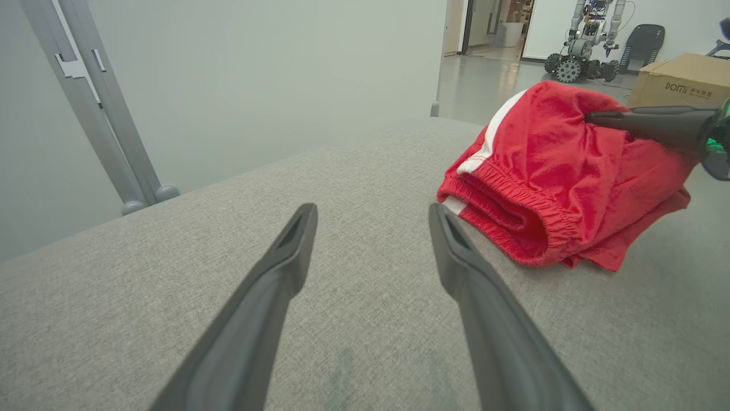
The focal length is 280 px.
[INFO] true distance the garment located at (547, 177) to the point at (420, 194) (meters): 0.115
[INFO] distance from camera to the garment located at (547, 177) (meters): 0.216
[INFO] farthest of the point at (420, 194) and the point at (358, 109): point at (358, 109)
[INFO] the point at (86, 127) z-depth (meters): 0.454
[INFO] depth difference (the point at (343, 105) farther than the point at (417, 325)) (meters): 0.667
[INFO] camera range to the point at (108, 293) (meters): 0.186
[INFO] depth reading for the point at (281, 65) (meters): 0.662
[INFO] distance the point at (417, 325) to the point at (86, 127) (meters): 0.616
